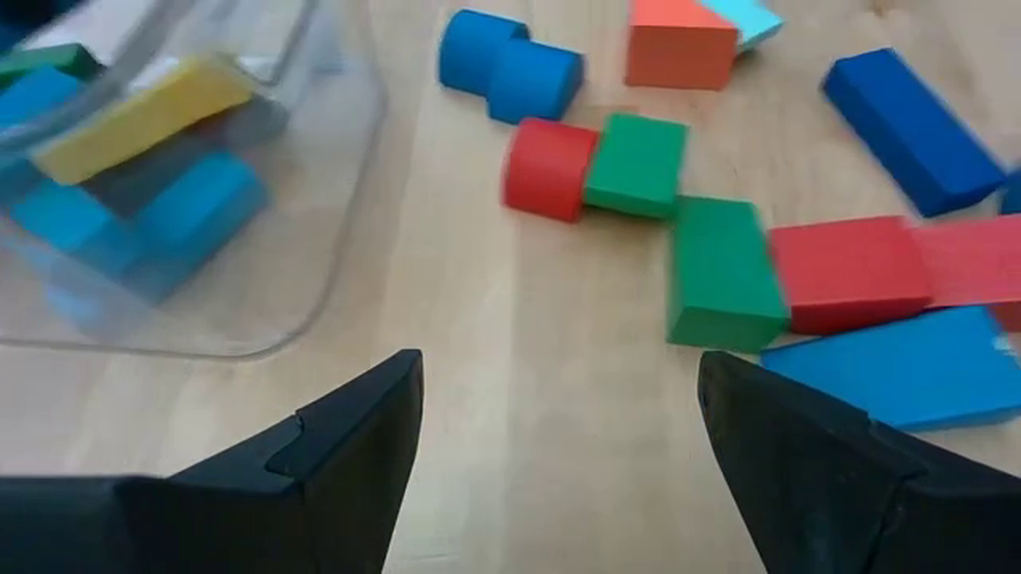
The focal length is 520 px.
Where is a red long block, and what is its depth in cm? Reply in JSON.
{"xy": [855, 284], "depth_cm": 14.8}
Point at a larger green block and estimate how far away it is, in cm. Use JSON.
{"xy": [728, 313], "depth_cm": 14.6}
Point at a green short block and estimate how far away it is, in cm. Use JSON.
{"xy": [635, 165], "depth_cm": 17.8}
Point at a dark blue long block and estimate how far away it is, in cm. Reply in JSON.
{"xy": [948, 174], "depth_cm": 17.7}
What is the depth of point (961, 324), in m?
0.142
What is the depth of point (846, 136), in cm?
20.5
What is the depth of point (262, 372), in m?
0.172
